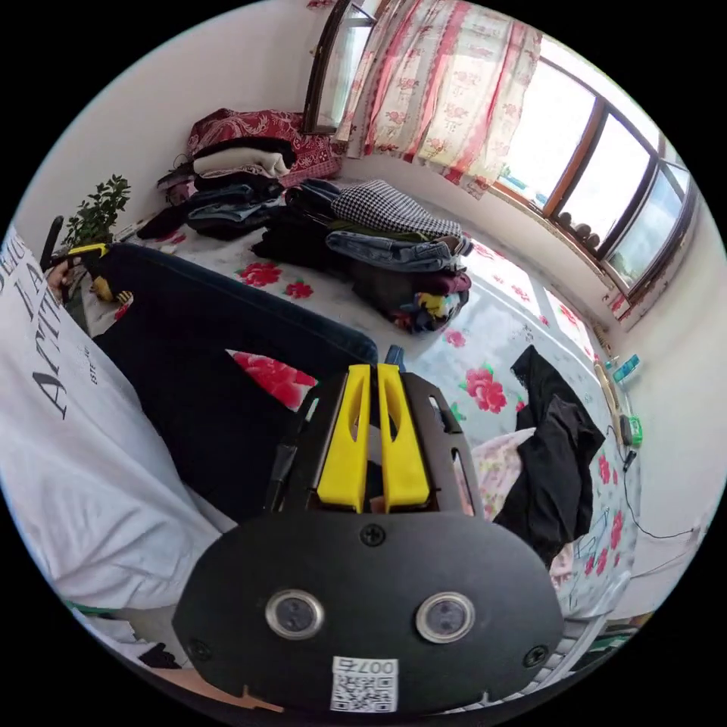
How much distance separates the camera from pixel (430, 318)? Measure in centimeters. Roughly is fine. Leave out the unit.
51
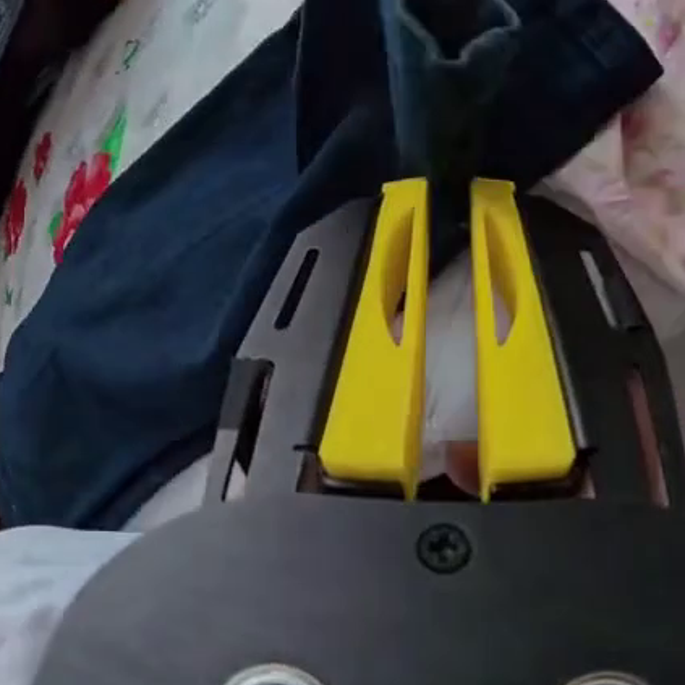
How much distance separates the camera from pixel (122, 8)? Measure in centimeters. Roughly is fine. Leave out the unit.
47
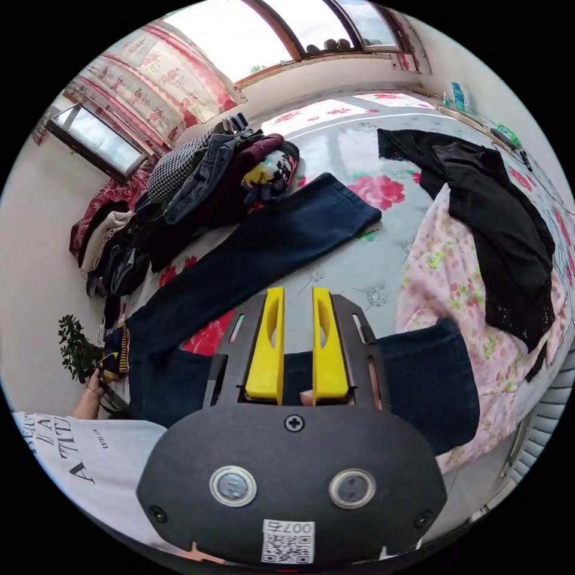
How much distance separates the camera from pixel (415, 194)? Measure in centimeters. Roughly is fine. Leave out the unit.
28
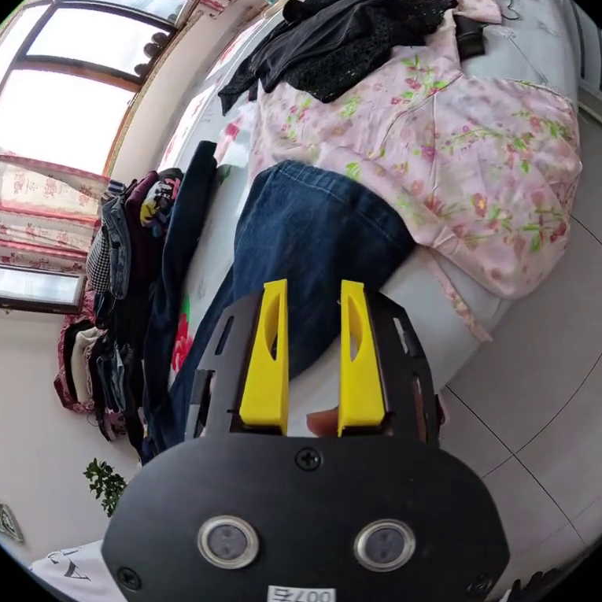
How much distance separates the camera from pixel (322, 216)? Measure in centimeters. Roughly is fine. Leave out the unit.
18
